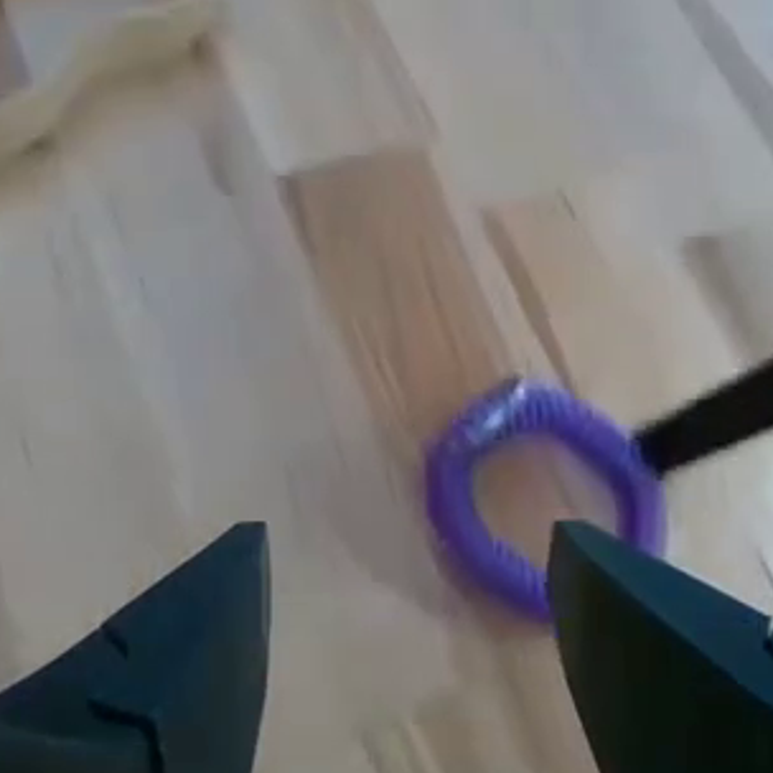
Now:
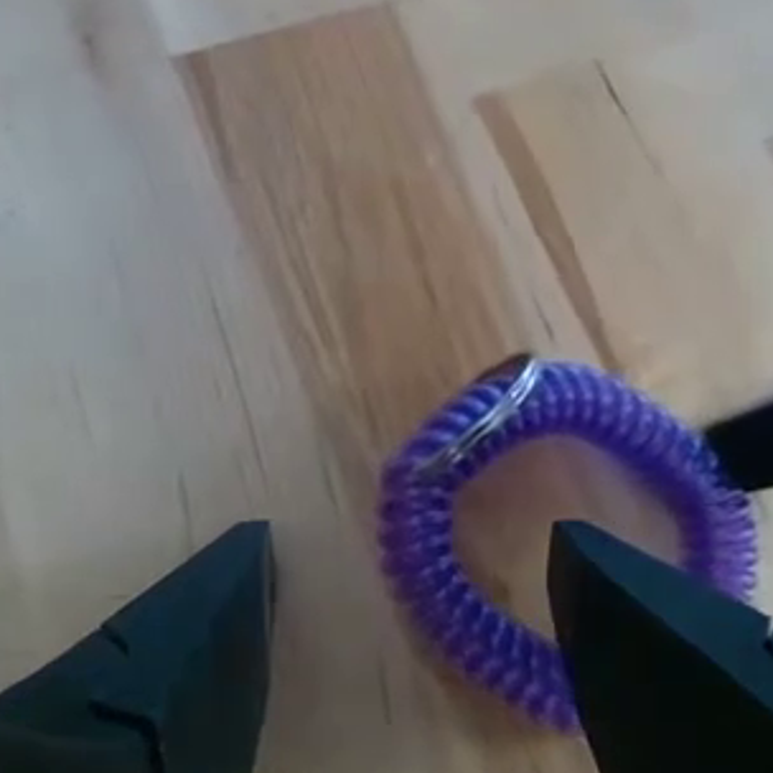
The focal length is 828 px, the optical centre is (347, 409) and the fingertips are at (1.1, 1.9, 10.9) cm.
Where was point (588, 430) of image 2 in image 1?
[558, 432]
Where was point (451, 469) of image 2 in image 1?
[470, 451]
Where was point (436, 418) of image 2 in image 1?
[459, 418]
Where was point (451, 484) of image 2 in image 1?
[469, 462]
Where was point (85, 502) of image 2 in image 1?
[225, 476]
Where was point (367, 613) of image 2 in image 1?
[411, 551]
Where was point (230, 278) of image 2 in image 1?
[314, 328]
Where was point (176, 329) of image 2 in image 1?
[281, 362]
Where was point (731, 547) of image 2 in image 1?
[652, 515]
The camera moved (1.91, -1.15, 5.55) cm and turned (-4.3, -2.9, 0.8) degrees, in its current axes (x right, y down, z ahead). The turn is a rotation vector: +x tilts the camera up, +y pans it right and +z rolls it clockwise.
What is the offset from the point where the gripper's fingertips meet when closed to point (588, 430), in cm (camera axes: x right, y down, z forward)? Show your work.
Same point in image 1: (558, 432)
Lens distortion: small
Without the rotation = (558, 432) rotated by (4.3, 2.9, -0.8) degrees = (603, 366)
Disparity in y = 366 - 430 = -64 px
Pixels from centre = 366 - 409 = -43 px
Depth = (focal length * move down - pixels from centre * move ahead) / disparity = (828 * (-1.15) - (-43) * 5.55) / (-64) = (-952.2 - (-238.65)) / (-64) = -713.55 / (-64) = 11.1 cm
Right of the camera = (x - centre x) * depth / focal length = (588 - 347) * 11.1 / 828 = 3.2 cm
Down from the camera = (y - centre y) * depth / focal length = (430 - 409) * 11.1 / 828 = 0.3 cm
From the fingertips = (right, down, depth) - fingertips = (3.2, 0.3, 11.1) - (1.1, 1.9, 10.9) = (2.1, -1.6, 0.2) cm
Would closing now pinch that exact spot? maybe
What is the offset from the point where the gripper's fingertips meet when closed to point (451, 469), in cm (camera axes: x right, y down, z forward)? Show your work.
Same point in image 1: (470, 451)
Lens distortion: small
Without the rotation = (470, 451) rotated by (4.3, 2.9, -0.8) degrees = (513, 387)
Disparity in y = 387 - 469 = -82 px
Pixels from centre = 387 - 409 = -22 px
Depth = (focal length * move down - pixels from centre * move ahead) / disparity = (828 * (-1.15) - (-22) * 5.55) / (-82) = (-952.2 - (-122.1)) / (-82) = -830.1 / (-82) = 10.1 cm
Right of the camera = (x - centre x) * depth / focal length = (451 - 347) * 10.1 / 828 = 1.3 cm
Down from the camera = (y - centre y) * depth / focal length = (469 - 409) * 10.1 / 828 = 0.7 cm
From the fingertips = (right, down, depth) - fingertips = (1.3, 0.7, 10.1) - (1.1, 1.9, 10.9) = (0.2, -1.2, -0.8) cm
Would closing now pinch that exact spot? maybe
